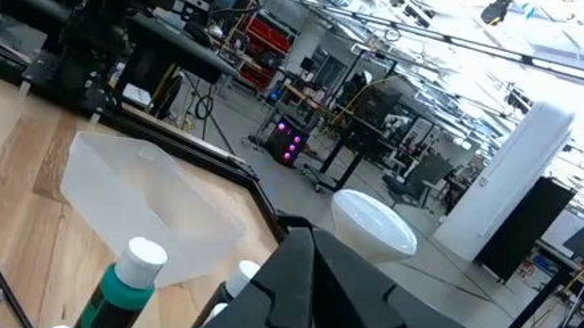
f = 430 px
Q: Farther one, the point at (301,3) or the point at (268,291)?
A: point at (301,3)
Q: How much is the distance from the point at (462,128) to the point at (335,148) in m?
A: 1.73
Q: Tell me the distance from the viewpoint to the point at (393,16). [m]
A: 5.65
Q: Give the 3D distance separating the point at (268,291) and the point at (393,16). [m]
A: 6.04
Q: What distance is the point at (412,118) from the camera at in m?
A: 5.48
Q: Check: the point at (424,4) nearer than 3 m to camera? True or false?
A: false
Q: How far away does the point at (462,128) sit from the point where this was shot in m?
A: 5.63
